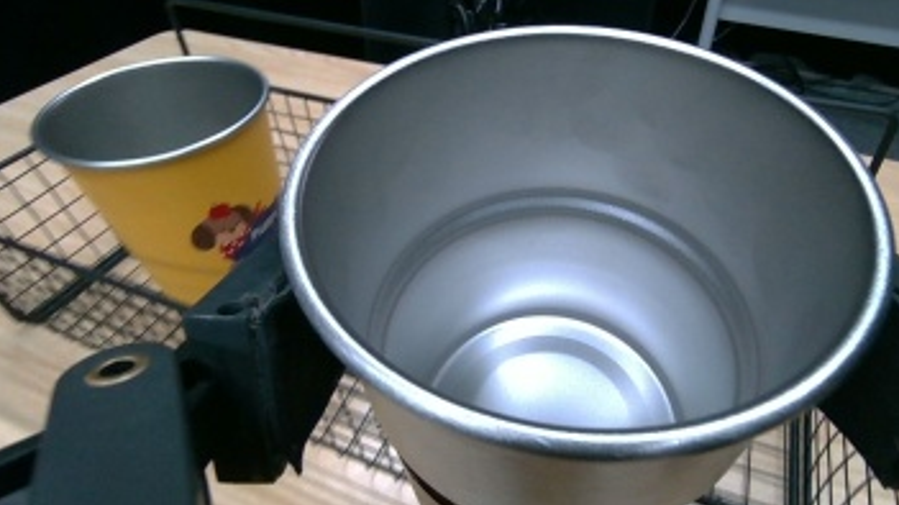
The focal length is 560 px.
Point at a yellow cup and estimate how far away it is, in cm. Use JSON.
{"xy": [165, 173], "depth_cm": 19.8}
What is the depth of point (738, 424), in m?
0.050
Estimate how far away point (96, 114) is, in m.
0.235
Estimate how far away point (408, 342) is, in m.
0.109
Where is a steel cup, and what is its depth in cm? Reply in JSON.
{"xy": [587, 275], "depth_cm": 12.5}
